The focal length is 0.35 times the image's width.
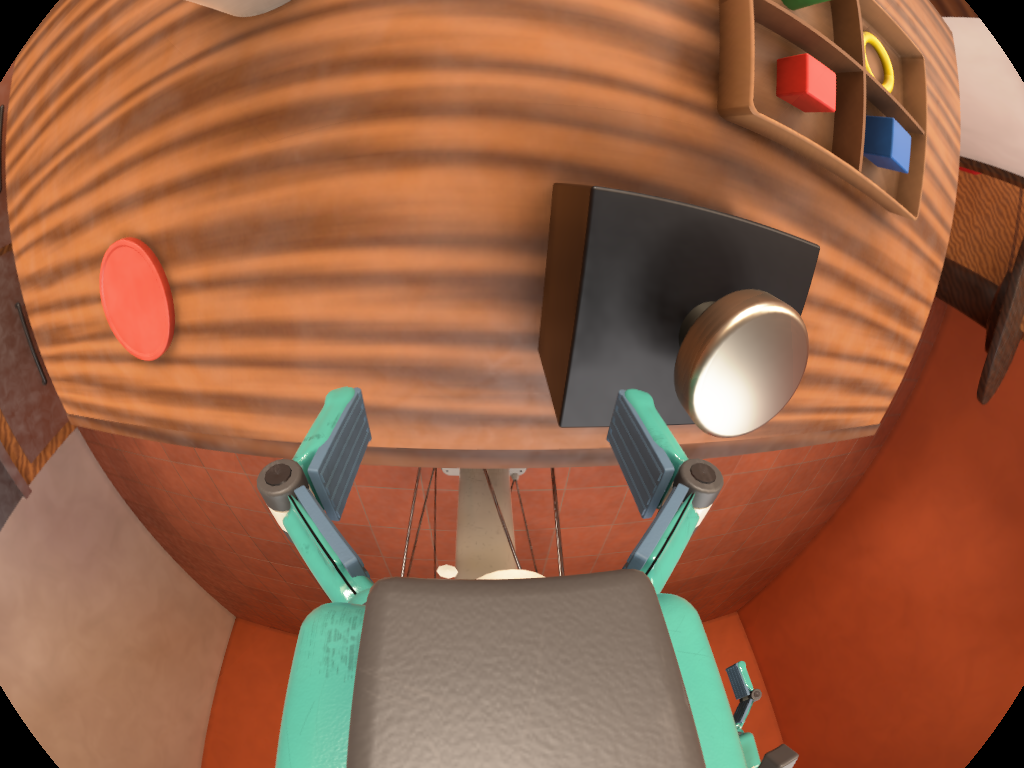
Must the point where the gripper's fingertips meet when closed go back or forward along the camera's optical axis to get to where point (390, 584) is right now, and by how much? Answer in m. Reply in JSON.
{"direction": "back", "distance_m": 0.104}

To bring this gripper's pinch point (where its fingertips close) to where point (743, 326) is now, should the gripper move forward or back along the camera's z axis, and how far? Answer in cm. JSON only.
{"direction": "back", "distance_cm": 2.7}

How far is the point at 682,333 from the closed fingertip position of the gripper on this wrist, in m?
0.099

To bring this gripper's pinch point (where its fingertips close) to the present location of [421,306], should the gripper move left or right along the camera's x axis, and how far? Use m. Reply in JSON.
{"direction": "left", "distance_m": 0.054}

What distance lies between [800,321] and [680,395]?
61mm

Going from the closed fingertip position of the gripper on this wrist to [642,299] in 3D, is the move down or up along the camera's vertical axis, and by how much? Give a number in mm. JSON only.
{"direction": "up", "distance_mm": 49}

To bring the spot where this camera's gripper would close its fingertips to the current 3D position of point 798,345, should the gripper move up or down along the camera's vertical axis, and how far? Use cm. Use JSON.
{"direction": "up", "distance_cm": 2.7}

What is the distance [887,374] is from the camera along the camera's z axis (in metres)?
0.309

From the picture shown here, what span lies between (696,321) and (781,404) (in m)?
0.062

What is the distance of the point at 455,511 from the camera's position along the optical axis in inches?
65.45

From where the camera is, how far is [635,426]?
11.7 cm

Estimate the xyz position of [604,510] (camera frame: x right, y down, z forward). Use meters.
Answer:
(0.481, 0.658, 1.743)

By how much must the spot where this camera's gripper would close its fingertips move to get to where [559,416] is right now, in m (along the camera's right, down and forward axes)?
(0.033, 0.005, 0.049)

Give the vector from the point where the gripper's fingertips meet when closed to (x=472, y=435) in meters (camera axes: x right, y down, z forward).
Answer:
(-0.025, 0.032, 0.166)

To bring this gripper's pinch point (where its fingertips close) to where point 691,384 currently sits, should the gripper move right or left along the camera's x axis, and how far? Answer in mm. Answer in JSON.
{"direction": "right", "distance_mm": 76}

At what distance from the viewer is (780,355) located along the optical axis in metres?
0.117

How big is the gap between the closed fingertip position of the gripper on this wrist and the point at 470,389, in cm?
14.3

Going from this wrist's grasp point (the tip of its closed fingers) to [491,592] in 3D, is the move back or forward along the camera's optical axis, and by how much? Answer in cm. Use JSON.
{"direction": "back", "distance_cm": 10.4}

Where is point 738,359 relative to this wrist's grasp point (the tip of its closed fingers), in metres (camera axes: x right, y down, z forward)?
(0.094, -0.021, -0.019)

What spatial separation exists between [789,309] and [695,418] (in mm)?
59
